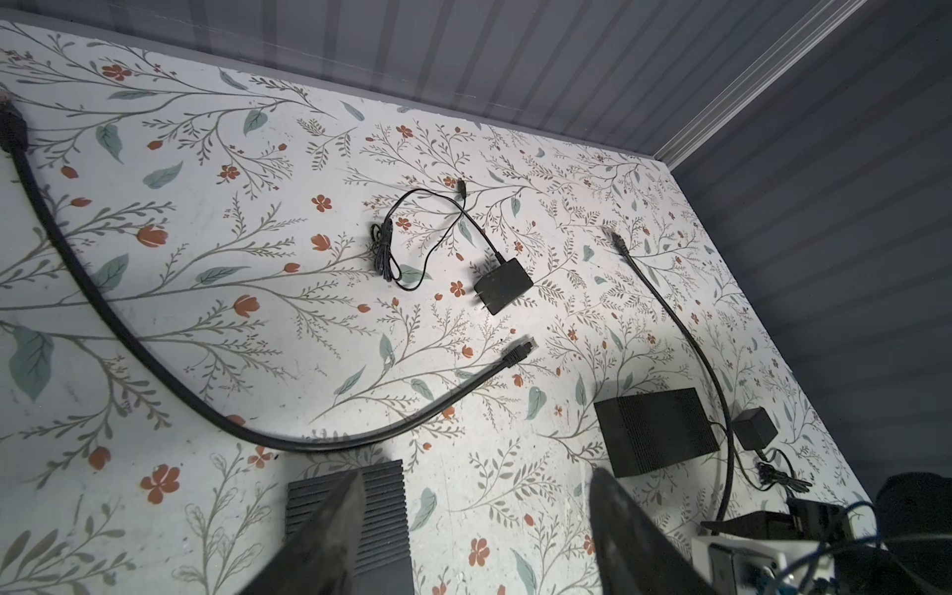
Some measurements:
Imagine arms parked at each side of the frame. Which arm, right or left, would need to stretch more to reach the black ribbed box at pixel [656, 428]? -> left
Which way should the black ribbed box at pixel [656, 428] slide to get farther from the centre of the photo, left or right? -> right
